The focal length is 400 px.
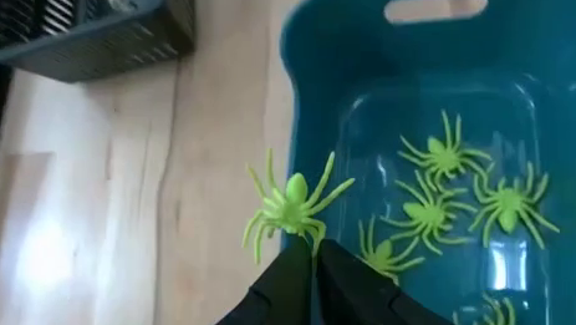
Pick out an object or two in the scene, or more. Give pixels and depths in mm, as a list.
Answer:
- lime green spider (294, 203): 108 mm

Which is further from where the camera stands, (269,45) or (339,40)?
(269,45)

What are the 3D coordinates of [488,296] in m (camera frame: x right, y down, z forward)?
(0.072, 0.049, 0.144)

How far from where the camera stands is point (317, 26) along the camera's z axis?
14.8cm

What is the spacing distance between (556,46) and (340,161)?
86mm

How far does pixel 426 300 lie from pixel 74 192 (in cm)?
19.1

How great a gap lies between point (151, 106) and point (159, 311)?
110 mm

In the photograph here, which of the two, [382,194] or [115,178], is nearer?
[382,194]

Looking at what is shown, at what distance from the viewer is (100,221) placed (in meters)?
0.211

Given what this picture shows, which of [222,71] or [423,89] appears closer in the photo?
[423,89]

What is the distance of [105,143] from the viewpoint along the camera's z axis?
0.227 meters

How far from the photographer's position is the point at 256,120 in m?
0.203

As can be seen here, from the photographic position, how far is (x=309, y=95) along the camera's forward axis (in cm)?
15.9

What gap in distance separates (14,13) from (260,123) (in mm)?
154

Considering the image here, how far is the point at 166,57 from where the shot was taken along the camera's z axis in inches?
8.78

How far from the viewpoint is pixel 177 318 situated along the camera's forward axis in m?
0.182

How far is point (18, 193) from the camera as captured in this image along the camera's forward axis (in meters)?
0.235

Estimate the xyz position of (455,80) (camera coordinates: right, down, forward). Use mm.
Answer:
(70, -34, 171)
